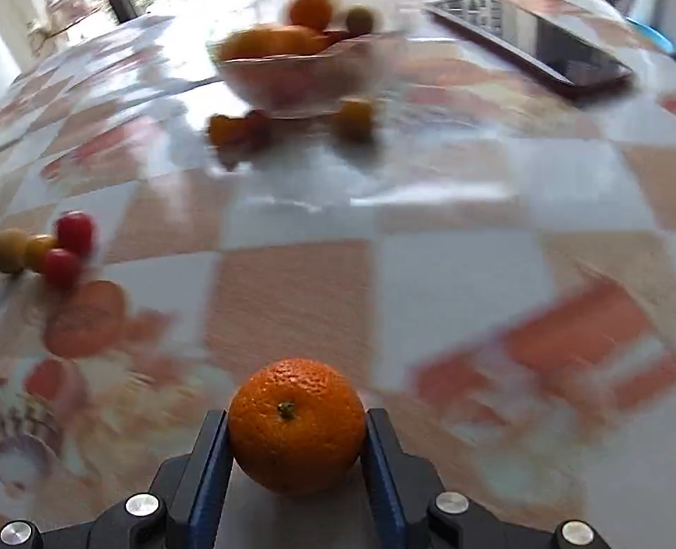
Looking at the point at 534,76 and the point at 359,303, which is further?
the point at 534,76

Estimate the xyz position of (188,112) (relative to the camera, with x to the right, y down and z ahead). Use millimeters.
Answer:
(-97, -111, 264)

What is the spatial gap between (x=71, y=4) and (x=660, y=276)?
175.7 cm

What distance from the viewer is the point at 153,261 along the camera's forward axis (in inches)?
7.25

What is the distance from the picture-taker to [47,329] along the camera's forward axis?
0.172m

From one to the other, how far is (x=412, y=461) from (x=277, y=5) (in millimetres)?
282

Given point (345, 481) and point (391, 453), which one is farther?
point (345, 481)

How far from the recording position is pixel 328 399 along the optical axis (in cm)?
10.2

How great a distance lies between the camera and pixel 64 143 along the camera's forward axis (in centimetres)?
28.6

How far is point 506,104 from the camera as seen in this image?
0.216 m

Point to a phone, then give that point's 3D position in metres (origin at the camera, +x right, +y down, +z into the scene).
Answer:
(537, 46), at (0.137, -0.156, 0.241)

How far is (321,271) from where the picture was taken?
16.5cm

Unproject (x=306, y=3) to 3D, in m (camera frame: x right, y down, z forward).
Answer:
(-0.016, -0.175, 0.238)

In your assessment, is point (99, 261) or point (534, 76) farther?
point (534, 76)

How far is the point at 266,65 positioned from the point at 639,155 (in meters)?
0.195

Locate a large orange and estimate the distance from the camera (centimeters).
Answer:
[296, 424], 9.8 centimeters

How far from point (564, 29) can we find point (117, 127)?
339 mm

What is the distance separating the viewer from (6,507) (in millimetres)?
119

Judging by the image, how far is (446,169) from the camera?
0.621ft
